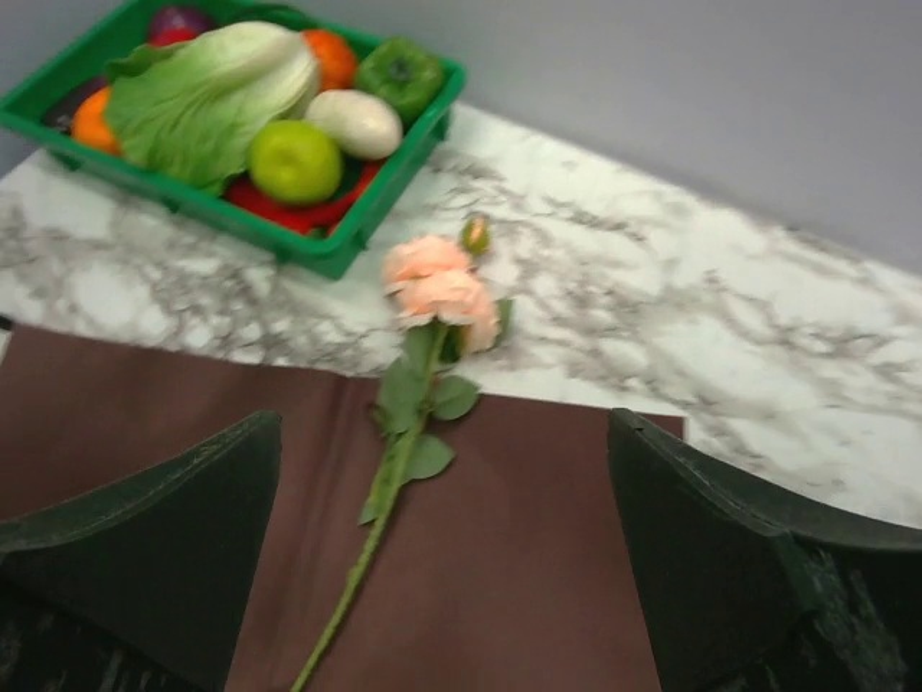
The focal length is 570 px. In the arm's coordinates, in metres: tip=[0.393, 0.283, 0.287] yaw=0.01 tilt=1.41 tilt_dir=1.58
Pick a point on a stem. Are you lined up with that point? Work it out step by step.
Stem: pixel (405, 446)
Where the gripper would land if it went straight down: (459, 582)
Gap right in the image ~ -0.037 m
Gap up in the image ~ 0.086 m
Image right, in the arm's axes = (cos(yaw), sin(yaw)) = (cos(0.01), sin(0.01)) = (1.000, 0.010)
Image up, in the arm's axes = (-sin(yaw), cos(yaw)) = (-0.010, 1.000)
Move = gap right * image right + gap up * image up = -0.037 * (1.000, 0.010) + 0.086 * (-0.010, 1.000) = (-0.038, 0.086) m
Target = tip + move = (0.393, 0.283) + (-0.038, 0.086) = (0.355, 0.369) m
Distance to move = sqrt((-0.038)**2 + 0.086**2) = 0.094 m
Lined up (within 0.02 m)? 0.094 >= 0.02, so no
